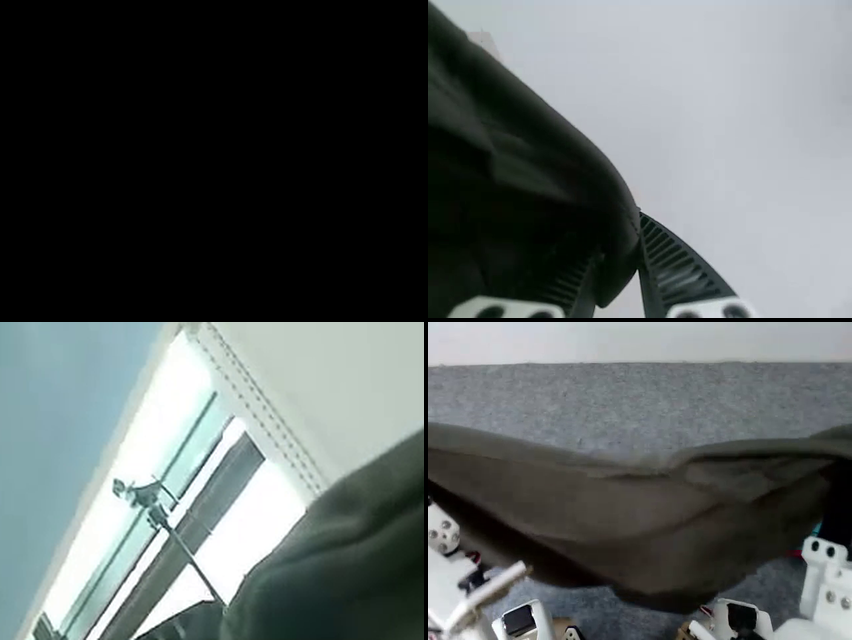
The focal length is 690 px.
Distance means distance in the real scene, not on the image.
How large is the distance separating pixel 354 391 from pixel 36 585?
78.5 centimetres

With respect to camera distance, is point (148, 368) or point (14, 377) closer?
point (148, 368)

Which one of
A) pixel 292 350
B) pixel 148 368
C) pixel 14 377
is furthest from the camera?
pixel 14 377

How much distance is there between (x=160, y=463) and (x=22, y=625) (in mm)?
445

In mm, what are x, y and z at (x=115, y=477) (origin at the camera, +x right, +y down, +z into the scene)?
(-142, -4, 1046)

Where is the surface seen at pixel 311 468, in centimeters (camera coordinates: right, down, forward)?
(9.6, -1.2, 66.7)

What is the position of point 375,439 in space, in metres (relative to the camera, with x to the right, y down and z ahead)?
(0.152, -0.039, 0.637)

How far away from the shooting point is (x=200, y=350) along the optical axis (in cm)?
74.5

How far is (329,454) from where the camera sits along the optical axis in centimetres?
66.5

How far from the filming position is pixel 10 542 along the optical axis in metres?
1.27

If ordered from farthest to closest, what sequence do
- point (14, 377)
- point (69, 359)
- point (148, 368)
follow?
1. point (14, 377)
2. point (69, 359)
3. point (148, 368)

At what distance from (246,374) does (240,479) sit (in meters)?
0.35

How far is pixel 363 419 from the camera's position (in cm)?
64.1

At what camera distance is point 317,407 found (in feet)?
2.21

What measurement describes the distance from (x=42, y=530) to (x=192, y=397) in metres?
0.37

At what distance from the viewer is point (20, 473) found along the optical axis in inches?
46.85

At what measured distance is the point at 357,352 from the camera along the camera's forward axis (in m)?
0.63

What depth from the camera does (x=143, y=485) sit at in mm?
1106

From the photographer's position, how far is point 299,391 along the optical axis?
0.69 m

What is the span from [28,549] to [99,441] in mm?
322

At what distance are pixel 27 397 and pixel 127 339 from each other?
11.12 inches

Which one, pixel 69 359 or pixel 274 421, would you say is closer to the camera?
pixel 274 421
